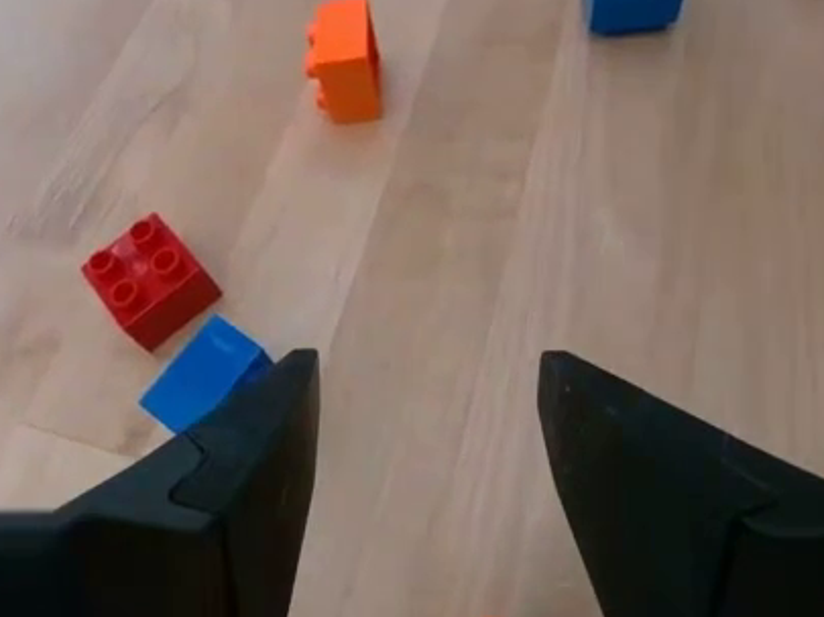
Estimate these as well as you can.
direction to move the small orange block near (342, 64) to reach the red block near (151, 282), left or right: left
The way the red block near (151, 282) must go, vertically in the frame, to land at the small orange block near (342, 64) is up.
